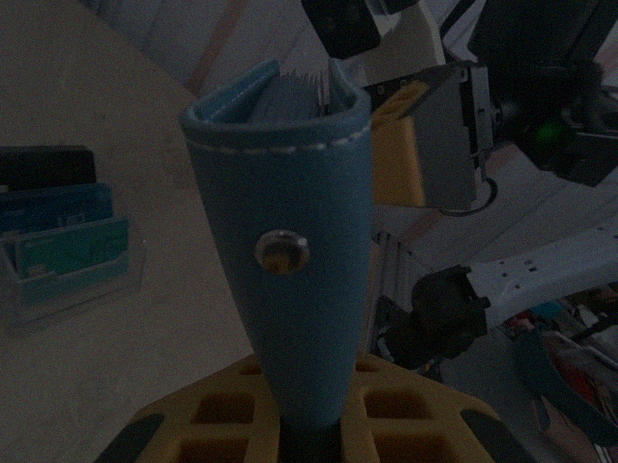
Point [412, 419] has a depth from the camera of 0.07 meters.
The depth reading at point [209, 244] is 0.45 meters.
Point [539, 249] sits 0.43 meters from the camera.
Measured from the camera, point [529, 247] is 0.72 meters away.
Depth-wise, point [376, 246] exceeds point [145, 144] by 0.21 meters.
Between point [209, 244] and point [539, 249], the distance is 0.39 meters.
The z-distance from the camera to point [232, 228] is 0.05 meters.
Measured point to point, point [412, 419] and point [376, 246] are 0.65 meters apart.
